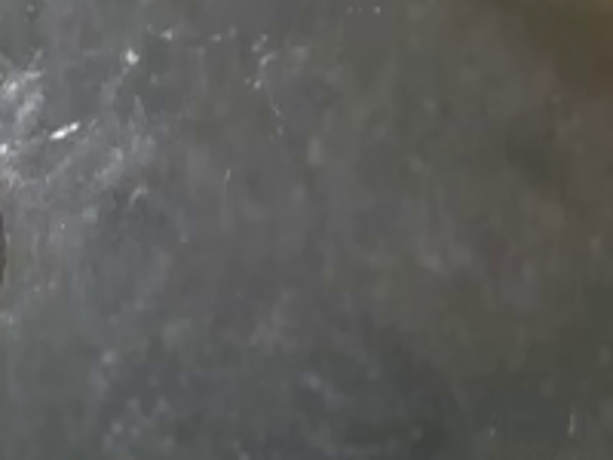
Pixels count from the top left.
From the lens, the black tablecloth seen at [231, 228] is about 32.3 centimetres away.
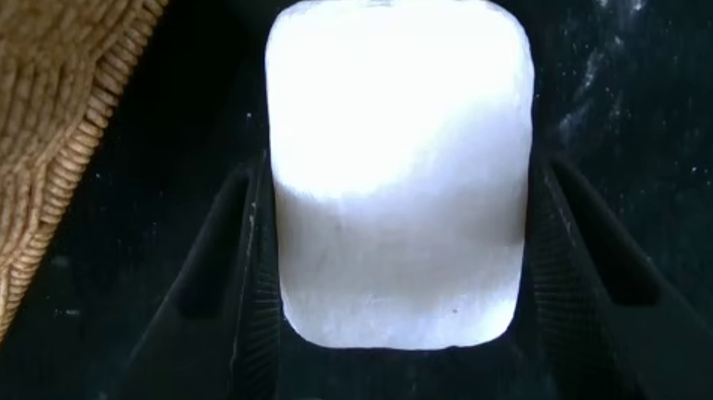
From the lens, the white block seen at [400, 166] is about 10.1 centimetres away.
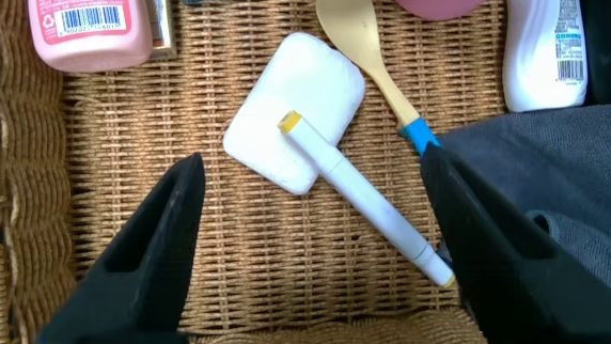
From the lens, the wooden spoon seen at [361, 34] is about 22.3 centimetres away.
